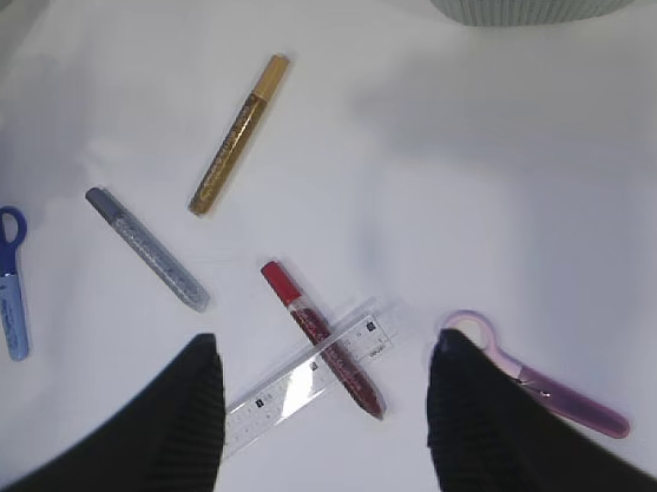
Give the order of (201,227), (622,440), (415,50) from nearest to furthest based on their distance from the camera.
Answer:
1. (622,440)
2. (415,50)
3. (201,227)

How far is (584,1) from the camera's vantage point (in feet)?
1.050

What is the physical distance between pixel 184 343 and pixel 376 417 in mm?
153

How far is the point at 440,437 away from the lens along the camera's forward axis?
0.365 ft

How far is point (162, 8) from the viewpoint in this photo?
1.474 ft

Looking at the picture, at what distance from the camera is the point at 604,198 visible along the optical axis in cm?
36.2

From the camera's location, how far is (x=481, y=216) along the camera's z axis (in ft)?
1.251

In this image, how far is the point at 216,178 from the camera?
1.386 ft

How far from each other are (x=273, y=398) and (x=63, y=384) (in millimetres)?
177

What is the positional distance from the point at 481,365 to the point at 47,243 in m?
0.448

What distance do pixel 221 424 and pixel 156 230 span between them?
350 mm

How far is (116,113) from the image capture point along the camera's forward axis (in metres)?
0.457

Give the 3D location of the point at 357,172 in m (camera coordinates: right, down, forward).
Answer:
(0.021, -0.051, 0.404)

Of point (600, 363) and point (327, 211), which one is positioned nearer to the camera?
point (600, 363)

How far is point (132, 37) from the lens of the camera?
45.6 centimetres

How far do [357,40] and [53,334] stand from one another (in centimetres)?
32.7

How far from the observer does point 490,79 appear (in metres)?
0.382

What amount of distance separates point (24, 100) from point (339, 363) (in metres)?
0.340

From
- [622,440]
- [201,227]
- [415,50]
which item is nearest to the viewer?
[622,440]

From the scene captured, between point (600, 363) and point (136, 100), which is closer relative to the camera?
point (600, 363)

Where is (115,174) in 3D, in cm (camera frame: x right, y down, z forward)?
(-16.8, -5.7, 45.6)

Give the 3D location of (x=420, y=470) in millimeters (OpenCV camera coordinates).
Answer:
(60, 147, 387)

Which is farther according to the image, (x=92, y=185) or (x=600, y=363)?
(x=92, y=185)
